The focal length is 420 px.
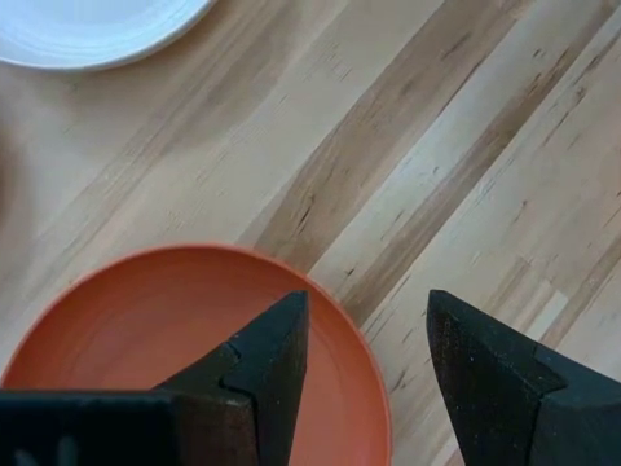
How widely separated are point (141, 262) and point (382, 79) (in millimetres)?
174

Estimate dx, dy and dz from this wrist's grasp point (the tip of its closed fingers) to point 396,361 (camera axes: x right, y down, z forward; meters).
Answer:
(0.034, 0.055, 0.133)

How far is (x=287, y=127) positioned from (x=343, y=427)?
178 millimetres

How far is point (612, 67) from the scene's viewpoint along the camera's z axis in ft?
0.84

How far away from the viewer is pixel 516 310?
0.24m

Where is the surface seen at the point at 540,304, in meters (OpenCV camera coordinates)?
(0.139, 0.043, 0.244)

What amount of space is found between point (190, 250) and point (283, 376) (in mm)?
160

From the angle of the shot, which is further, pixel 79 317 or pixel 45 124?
pixel 45 124

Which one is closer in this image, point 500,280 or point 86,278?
point 86,278

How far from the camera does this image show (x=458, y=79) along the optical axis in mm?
256

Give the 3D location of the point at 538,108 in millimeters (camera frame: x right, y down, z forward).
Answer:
(144, -79, 254)

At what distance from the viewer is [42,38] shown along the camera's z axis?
0.25 meters

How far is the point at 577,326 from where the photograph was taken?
242 mm

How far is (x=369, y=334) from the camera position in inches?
9.57

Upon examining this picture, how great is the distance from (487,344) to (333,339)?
166 mm

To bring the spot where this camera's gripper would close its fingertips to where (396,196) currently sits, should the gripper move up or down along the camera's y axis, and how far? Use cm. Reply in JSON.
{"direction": "up", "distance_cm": 4.2}

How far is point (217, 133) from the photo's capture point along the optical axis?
0.25 metres

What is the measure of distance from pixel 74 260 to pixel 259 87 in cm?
14.8

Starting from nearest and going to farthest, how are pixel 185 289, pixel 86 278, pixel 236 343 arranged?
1. pixel 236 343
2. pixel 86 278
3. pixel 185 289

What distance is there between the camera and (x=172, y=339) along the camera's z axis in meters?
0.24

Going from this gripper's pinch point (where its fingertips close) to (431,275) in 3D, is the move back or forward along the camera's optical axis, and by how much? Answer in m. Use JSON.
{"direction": "forward", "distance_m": 0.137}

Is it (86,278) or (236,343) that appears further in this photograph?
(86,278)

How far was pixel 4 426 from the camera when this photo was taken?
3.6 centimetres

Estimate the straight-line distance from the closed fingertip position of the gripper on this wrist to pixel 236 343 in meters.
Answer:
0.04

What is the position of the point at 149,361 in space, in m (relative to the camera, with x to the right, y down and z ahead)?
(-0.090, 0.072, 0.240)

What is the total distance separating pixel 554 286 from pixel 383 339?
4.30 inches

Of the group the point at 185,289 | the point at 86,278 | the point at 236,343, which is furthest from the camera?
the point at 185,289
